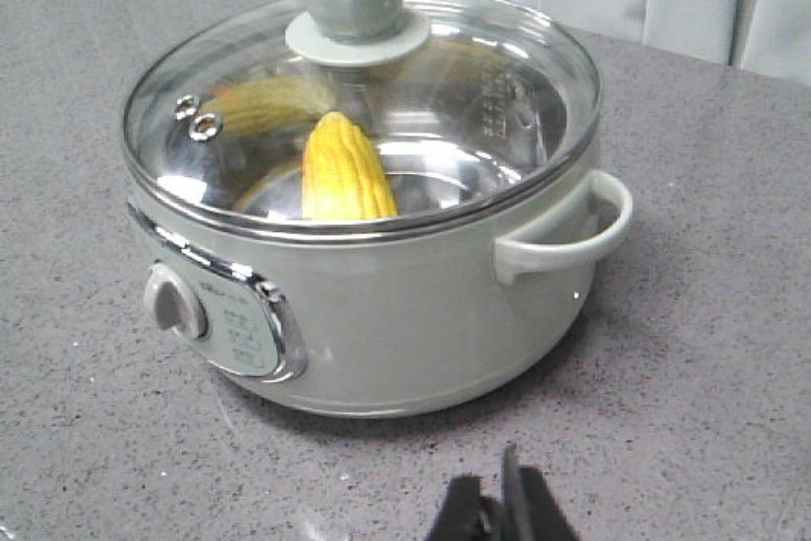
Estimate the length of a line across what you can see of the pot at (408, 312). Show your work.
Physical size ≈ 21.8 cm
Edge pixels: (136, 231), (597, 158)
Apparent size = sqrt((597 - 136)^2 + (231 - 158)^2) = 467 px
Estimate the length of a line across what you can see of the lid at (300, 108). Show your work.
Physical size ≈ 23.2 cm
Edge pixels: (123, 113), (598, 101)
Apparent size = sqrt((598 - 123)^2 + (113 - 101)^2) = 475 px
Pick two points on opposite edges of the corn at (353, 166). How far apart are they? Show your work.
Physical size ≈ 4.3 cm
Edge pixels: (303, 166), (381, 166)
Apparent size = 381 - 303 = 78 px
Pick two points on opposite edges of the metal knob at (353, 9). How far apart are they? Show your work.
Physical size ≈ 4.1 cm
Edge pixels: (309, 9), (400, 9)
Apparent size = 400 - 309 = 91 px
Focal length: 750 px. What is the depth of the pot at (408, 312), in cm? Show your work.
Depth = focal length * physical size / apparent size = 750 * 21.8 / 467 = 35.0 cm
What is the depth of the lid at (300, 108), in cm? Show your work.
Depth = focal length * physical size / apparent size = 750 * 23.2 / 475 = 36.6 cm
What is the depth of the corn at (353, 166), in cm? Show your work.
Depth = focal length * physical size / apparent size = 750 * 4.3 / 78 = 41.3 cm
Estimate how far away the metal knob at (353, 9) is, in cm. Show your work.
Depth = focal length * physical size / apparent size = 750 * 4.1 / 91 = 33.8 cm
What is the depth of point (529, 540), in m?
0.09
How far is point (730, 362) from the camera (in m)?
0.43
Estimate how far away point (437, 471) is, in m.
0.38
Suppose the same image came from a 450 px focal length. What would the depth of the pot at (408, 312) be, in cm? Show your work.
Depth = focal length * physical size / apparent size = 450 * 21.8 / 467 = 21.0 cm
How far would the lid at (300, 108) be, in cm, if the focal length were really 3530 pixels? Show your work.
Depth = focal length * physical size / apparent size = 3530 * 23.2 / 475 = 172.4 cm
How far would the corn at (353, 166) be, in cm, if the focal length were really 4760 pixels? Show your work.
Depth = focal length * physical size / apparent size = 4760 * 4.3 / 78 = 262.4 cm
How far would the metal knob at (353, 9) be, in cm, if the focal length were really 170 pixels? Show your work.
Depth = focal length * physical size / apparent size = 170 * 4.1 / 91 = 7.7 cm
